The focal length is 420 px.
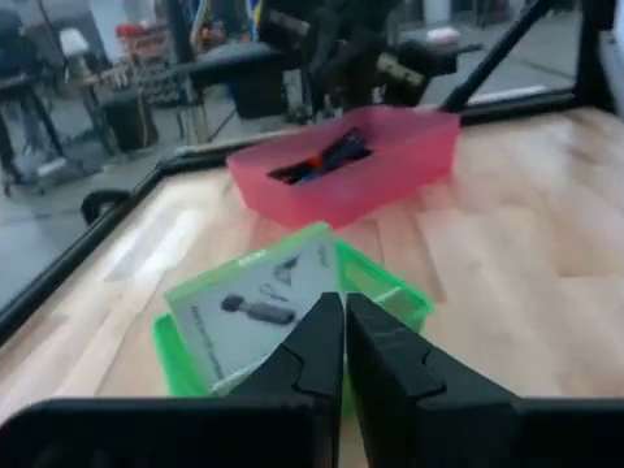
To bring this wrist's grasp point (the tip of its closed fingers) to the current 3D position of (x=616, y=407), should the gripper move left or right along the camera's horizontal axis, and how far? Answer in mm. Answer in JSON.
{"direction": "right", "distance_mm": 17}

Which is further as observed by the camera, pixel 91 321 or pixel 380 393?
pixel 91 321

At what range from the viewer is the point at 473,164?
2.225 feet

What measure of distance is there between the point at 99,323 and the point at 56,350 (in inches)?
1.89

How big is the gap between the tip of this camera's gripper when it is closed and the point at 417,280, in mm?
330

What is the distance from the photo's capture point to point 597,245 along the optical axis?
42.2 cm

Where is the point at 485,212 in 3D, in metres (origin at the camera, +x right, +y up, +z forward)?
(0.216, 0.027, 0.528)

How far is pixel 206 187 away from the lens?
2.644 feet

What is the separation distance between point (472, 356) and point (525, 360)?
0.121 feet

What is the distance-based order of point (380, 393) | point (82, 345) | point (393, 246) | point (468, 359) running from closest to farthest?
point (380, 393) < point (468, 359) < point (82, 345) < point (393, 246)

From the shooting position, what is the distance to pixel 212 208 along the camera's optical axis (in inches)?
27.79

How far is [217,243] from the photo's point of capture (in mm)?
581

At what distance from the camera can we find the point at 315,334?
8.0cm

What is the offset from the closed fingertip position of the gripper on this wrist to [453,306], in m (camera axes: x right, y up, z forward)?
(0.118, -0.045, 0.270)

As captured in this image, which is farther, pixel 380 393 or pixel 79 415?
pixel 380 393

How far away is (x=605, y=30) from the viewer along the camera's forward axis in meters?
0.65

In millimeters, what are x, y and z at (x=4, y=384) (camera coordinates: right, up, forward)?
(-290, -142, 387)

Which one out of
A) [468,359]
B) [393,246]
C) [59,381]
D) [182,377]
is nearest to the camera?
[182,377]

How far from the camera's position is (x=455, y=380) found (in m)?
0.06

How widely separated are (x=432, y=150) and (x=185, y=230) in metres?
0.38

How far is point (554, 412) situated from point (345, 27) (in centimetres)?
47.2

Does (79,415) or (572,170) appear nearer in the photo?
(79,415)

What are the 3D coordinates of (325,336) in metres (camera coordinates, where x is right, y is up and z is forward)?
(0.003, -0.019, 0.079)

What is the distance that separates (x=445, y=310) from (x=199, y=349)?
8.62 inches

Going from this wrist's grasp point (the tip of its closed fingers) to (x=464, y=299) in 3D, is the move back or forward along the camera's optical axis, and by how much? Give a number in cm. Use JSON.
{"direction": "forward", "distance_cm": 27.5}

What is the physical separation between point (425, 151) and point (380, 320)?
1.721 ft

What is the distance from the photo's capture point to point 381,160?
53.2cm
